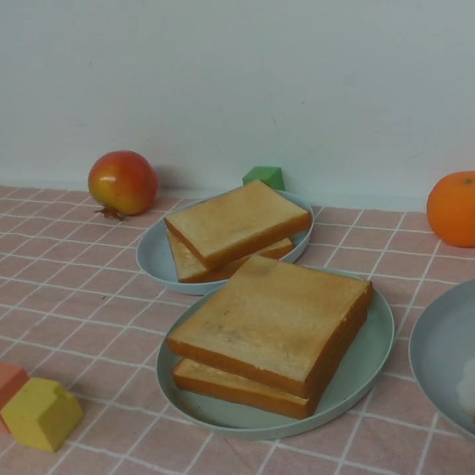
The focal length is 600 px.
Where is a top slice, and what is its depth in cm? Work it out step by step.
Location: (235, 223)
Edges: (184, 245), (291, 202)
Apparent size = sqrt((291 - 184)^2 + (245 - 202)^2) = 115 px
Real size: about 11.5 cm
Distance from the camera = focal length * real size / apparent size = 600 * 11.5 / 115 = 60.0 cm
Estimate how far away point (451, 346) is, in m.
0.444
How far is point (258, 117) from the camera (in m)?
0.670
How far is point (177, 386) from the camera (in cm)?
45.4
